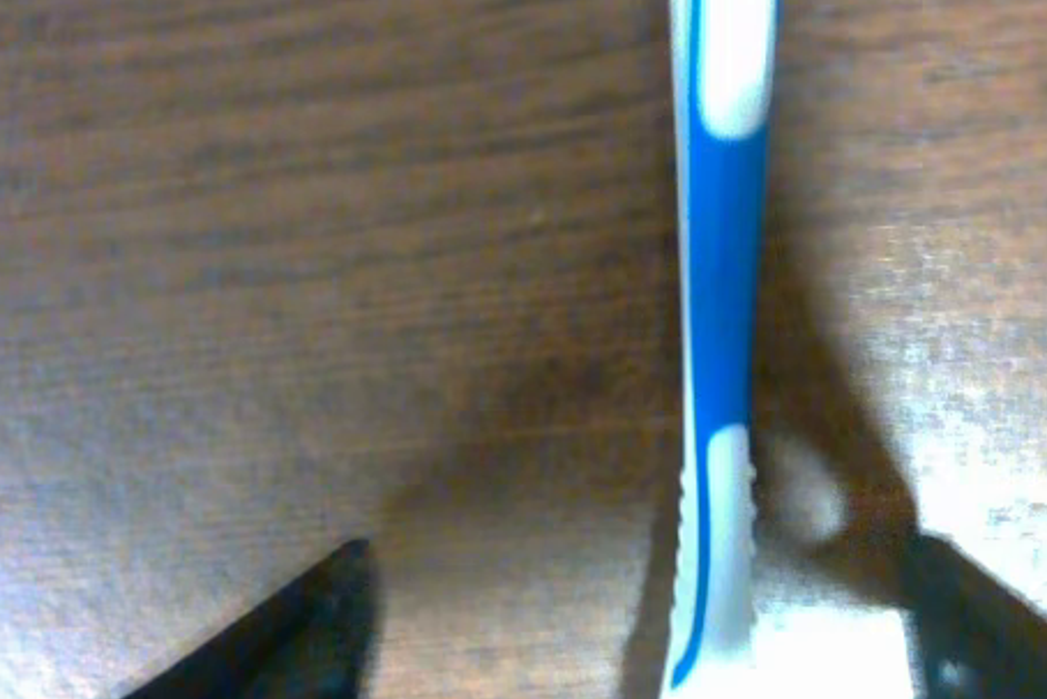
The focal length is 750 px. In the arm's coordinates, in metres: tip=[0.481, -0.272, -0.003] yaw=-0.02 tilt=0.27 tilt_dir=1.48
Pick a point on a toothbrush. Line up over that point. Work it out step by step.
Toothbrush: at (727, 121)
Spot straight below the gripper: (618, 565)
Error right in the image ≈ 0.010 m
Error up in the image ≈ 0.056 m
Image right, in the arm's axes = (cos(yaw), sin(yaw)) = (cos(-0.02), sin(-0.02)) = (1.000, -0.020)
Image up, in the arm's axes = (-sin(yaw), cos(yaw)) = (0.020, 1.000)
Move = error right * image right + error up * image up = 0.010 * (1.000, -0.020) + 0.056 * (0.020, 1.000) = (0.011, 0.056) m
Goal = tip + move = (0.481, -0.272) + (0.011, 0.056) = (0.492, -0.216) m
Length of the move = sqrt(0.011^2 + 0.056^2) = 0.057 m
Lined up to begin with (within 0.02 m)? 0.057 >= 0.02, so no
